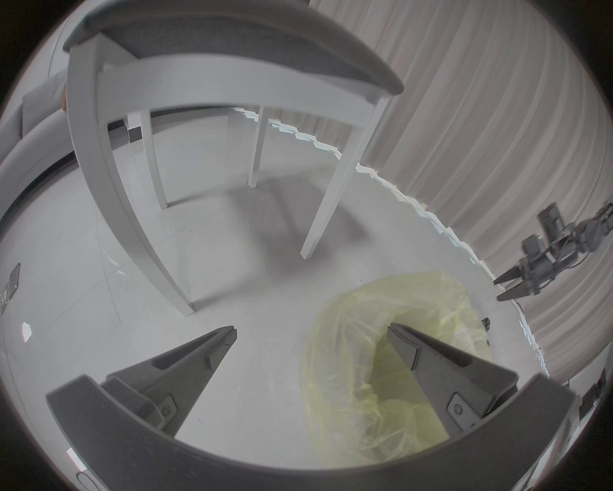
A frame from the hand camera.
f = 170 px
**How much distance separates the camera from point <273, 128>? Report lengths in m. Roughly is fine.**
About 1.30 m

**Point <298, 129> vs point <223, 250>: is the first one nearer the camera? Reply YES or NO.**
NO

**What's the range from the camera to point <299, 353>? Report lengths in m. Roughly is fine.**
About 0.32 m

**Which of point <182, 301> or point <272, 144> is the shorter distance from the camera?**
Point <182, 301>

